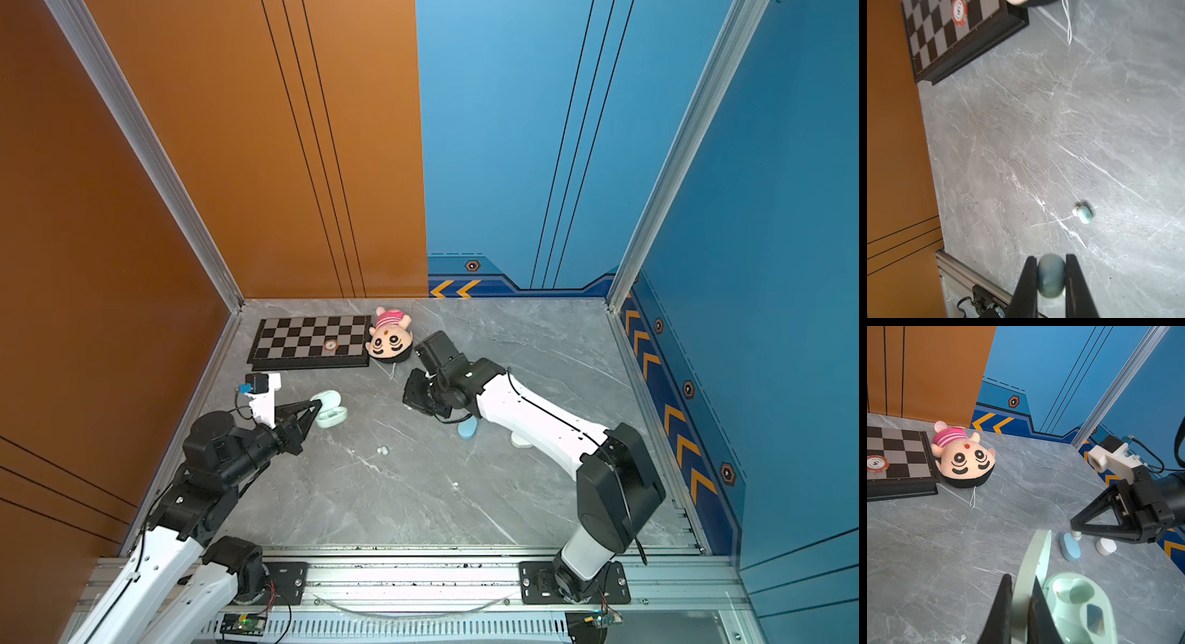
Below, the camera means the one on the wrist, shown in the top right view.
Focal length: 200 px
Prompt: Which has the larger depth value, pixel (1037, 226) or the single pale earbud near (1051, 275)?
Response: pixel (1037, 226)

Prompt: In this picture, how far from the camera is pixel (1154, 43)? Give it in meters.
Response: 0.169

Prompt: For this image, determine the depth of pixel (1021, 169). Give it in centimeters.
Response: 32.6

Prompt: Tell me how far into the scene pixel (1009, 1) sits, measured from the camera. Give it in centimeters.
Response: 22.1

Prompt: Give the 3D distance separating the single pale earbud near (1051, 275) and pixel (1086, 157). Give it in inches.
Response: 6.9

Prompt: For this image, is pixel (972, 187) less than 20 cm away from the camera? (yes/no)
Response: No.

